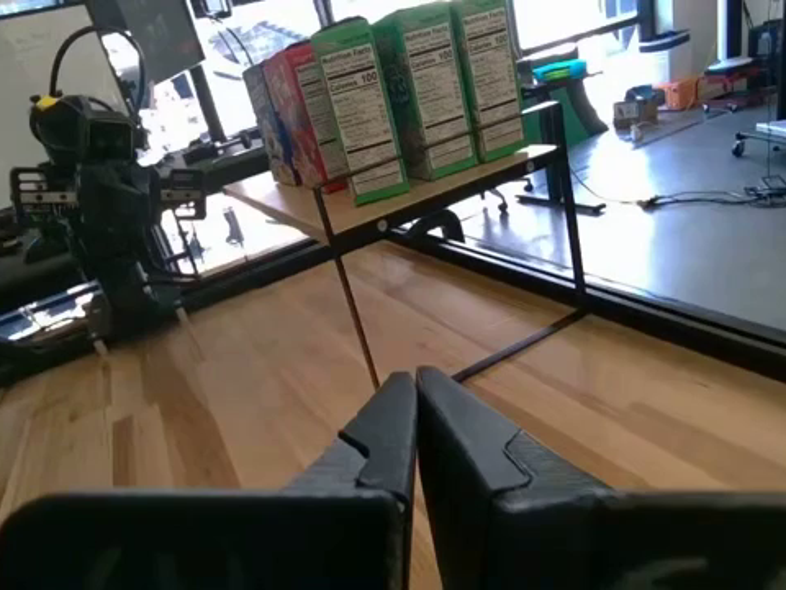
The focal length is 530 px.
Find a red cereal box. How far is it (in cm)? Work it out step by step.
Pixel: (300, 99)
Edge pixels: (285, 50), (325, 178)
Size in the image = sqrt((325 - 285)^2 + (178 - 50)^2) = 134 px
Actual size ≈ 10.7 cm
Depth = focal length * actual size / size in the image = 530 * 10.7 / 134 = 42.3 cm
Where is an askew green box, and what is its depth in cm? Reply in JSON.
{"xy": [413, 31], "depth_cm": 36.8}
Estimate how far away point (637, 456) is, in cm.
30.7
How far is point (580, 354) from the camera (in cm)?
41.3
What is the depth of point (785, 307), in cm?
180.2
